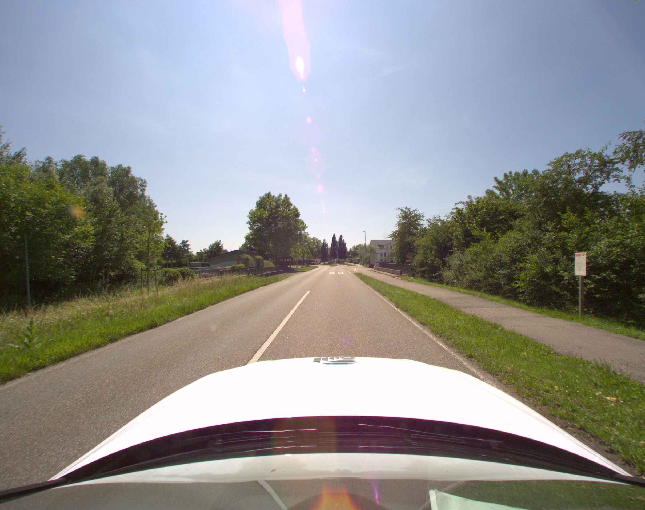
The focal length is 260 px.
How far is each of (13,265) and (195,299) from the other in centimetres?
1454

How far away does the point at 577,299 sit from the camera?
7.74 metres

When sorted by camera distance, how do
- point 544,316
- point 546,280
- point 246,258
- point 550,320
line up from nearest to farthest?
point 550,320 → point 544,316 → point 546,280 → point 246,258

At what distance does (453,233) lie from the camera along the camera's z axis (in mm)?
18001

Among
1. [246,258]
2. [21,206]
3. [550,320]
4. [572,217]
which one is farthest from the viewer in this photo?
[246,258]

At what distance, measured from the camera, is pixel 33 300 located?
14393mm

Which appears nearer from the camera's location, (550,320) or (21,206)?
(550,320)

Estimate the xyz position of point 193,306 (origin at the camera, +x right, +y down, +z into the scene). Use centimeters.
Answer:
(-416, 165, 850)

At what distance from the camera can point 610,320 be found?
258 inches

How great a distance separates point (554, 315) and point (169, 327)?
401 inches

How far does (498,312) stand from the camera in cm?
756

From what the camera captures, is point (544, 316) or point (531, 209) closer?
point (544, 316)

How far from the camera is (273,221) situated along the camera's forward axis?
38822 mm

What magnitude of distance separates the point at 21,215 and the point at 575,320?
2319cm

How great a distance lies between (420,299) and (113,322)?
8708mm

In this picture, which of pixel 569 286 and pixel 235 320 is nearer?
pixel 235 320

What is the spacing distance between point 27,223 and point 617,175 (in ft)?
90.5

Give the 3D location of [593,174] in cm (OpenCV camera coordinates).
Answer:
(1026, -299, 949)

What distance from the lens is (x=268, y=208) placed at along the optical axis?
1707 inches

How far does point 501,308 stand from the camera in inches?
314

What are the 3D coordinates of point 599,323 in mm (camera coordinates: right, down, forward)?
(6683, 1616, 5985)

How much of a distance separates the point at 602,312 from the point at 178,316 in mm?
12158

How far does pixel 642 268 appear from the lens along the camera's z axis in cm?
622
